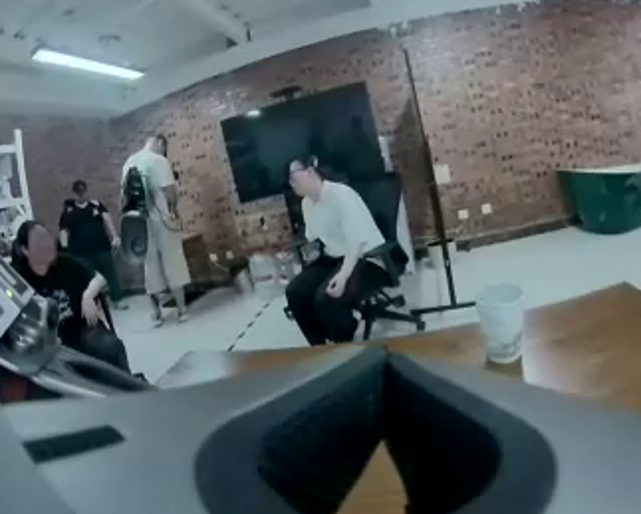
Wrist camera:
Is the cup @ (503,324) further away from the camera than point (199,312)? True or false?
False.

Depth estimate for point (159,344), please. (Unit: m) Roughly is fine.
2.6

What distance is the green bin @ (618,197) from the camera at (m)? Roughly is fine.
1.7

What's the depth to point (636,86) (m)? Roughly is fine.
1.7

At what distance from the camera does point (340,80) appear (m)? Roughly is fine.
2.6

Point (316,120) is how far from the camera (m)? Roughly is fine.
2.1

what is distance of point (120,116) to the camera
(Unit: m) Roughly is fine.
3.5

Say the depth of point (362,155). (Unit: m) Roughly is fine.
2.0

